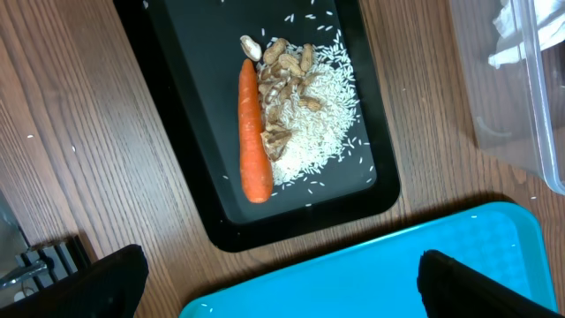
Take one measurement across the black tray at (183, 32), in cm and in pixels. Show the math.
Actual span ~ 19.3 cm
Edge pixels: (165, 128), (374, 72)
Span in pixels = sqrt((374 - 165)**2 + (128 - 72)**2) = 216 px
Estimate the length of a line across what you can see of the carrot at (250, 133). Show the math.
Actual span ~ 12.9 cm
Edge pixels: (242, 66), (260, 202)
Span in pixels = sqrt((260 - 242)**2 + (202 - 66)**2) = 137 px
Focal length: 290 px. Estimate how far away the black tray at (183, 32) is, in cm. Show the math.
Distance from the camera = focal length * actual span / span in pixels = 290 * 19.3 / 216 = 25.9 cm
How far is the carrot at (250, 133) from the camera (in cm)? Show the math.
Distance from the camera = focal length * actual span / span in pixels = 290 * 12.9 / 137 = 27.3 cm
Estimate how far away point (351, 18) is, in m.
0.248
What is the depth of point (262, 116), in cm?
26.8
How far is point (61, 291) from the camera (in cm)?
6.2
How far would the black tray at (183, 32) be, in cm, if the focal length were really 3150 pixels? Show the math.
Distance from the camera = focal length * actual span / span in pixels = 3150 * 19.3 / 216 = 281.5 cm
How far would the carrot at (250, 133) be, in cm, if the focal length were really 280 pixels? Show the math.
Distance from the camera = focal length * actual span / span in pixels = 280 * 12.9 / 137 = 26.4 cm
